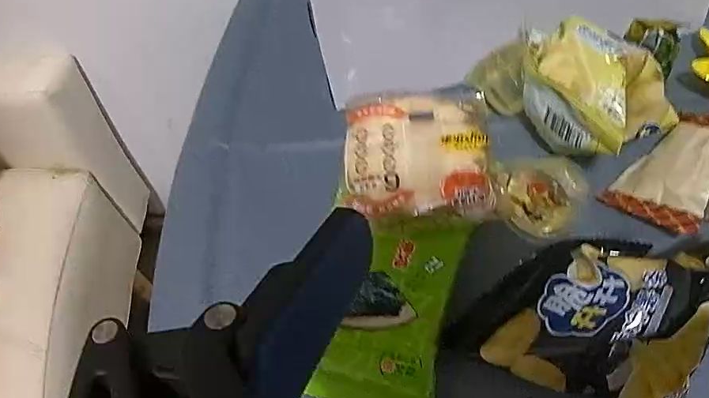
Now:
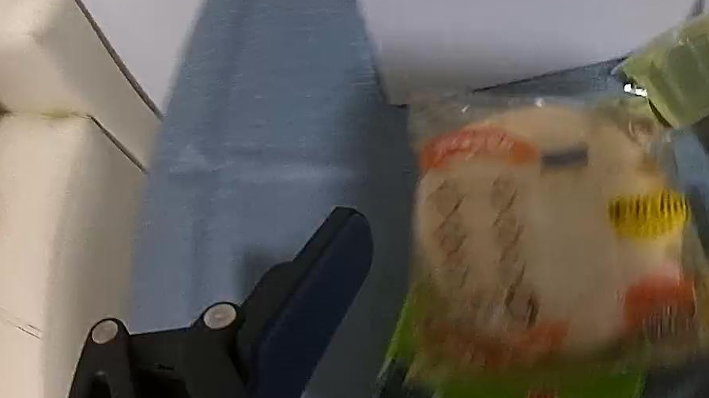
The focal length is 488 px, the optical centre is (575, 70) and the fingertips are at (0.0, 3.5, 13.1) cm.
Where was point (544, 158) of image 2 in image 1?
[410, 116]
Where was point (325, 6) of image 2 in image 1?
[299, 55]
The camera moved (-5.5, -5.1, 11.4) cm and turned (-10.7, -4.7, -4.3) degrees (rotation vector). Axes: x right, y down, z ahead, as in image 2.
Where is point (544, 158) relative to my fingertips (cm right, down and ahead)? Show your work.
Match in image 1: (410, 116)
Lens distortion: small
Without the rotation = (410, 116) rotated by (10.7, 4.7, 4.3) degrees = (454, 14)
Parallax in y = 14 - 158 = -144 px
Pixels from centre = 14 - 70 = -56 px
Depth = (focal length * move down - pixels from centre * move ahead) / parallax = (488 * (-5.1) - (-56) * 11.4) / (-144) = (-2488.8 - (-638.4)) / (-144) = -1850.4 / (-144) = 12.9 cm
Right of the camera = (x - centre x) * depth / focal length = (544 - 575) * 12.9 / 488 = -0.8 cm
Down from the camera = (y - centre y) * depth / focal length = (158 - 70) * 12.9 / 488 = 2.3 cm
Offset = (right, down, depth) - fingertips = (-0.8, 2.3, 12.9) - (0.0, 3.5, 13.1) = (-0.8, -1.2, -0.2) cm
Between the fingers? maybe
